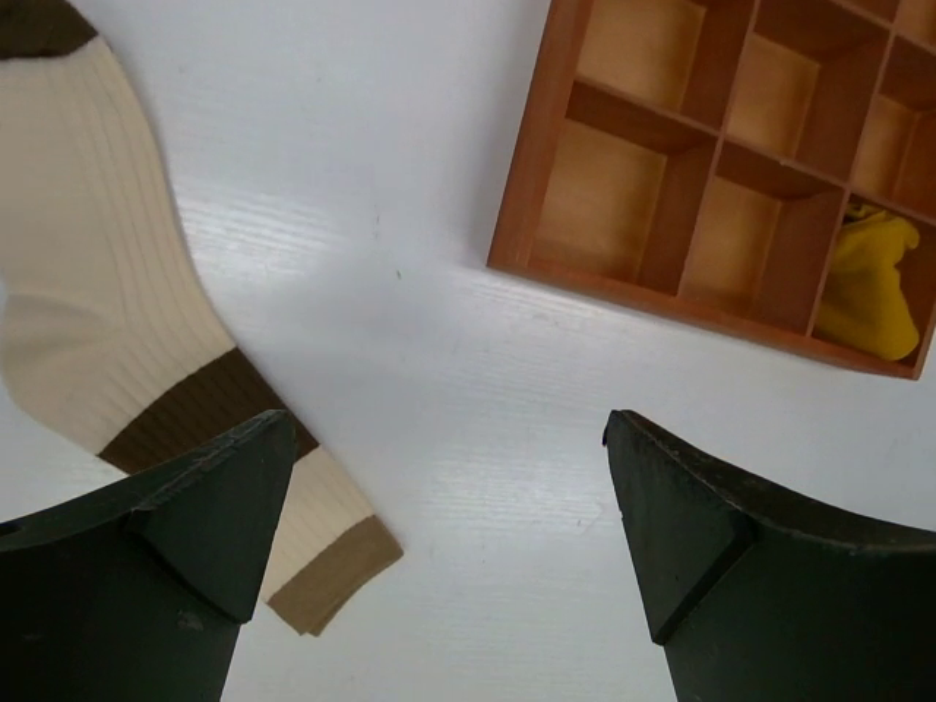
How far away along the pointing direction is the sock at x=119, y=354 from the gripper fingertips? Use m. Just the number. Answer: 0.084
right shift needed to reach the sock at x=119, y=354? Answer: no
